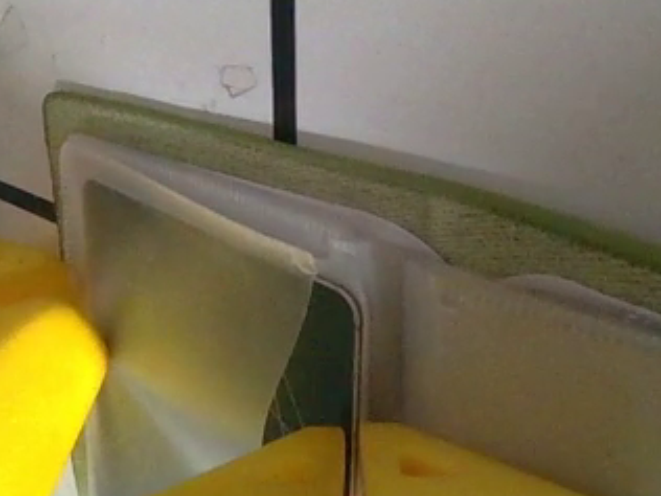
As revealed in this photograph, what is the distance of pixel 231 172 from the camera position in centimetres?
10.8

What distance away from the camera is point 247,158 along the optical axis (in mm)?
104

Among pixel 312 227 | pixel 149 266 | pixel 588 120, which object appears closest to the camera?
pixel 588 120

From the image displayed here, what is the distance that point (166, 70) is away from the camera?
112 millimetres

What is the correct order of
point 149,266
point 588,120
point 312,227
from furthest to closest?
1. point 149,266
2. point 312,227
3. point 588,120

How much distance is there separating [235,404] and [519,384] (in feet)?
0.15

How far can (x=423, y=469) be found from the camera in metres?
0.08

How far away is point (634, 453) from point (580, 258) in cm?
2.0

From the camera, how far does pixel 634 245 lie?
76 mm

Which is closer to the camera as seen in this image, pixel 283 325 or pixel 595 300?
pixel 595 300

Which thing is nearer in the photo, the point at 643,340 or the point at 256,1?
the point at 643,340

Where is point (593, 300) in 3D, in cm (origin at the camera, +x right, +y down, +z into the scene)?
(2.5, 0.5, 7.8)

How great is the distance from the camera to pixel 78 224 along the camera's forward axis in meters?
0.13

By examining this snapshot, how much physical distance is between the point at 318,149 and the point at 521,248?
2.9 cm

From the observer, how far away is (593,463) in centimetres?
8.4

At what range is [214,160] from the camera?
10.9 cm

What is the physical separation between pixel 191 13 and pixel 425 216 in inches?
1.69

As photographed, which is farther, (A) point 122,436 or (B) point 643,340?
(A) point 122,436

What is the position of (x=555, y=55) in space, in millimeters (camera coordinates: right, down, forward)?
(21, -18, 75)

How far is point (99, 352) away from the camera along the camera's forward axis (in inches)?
5.28

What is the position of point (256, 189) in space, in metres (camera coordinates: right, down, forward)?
(-0.009, -0.007, 0.104)
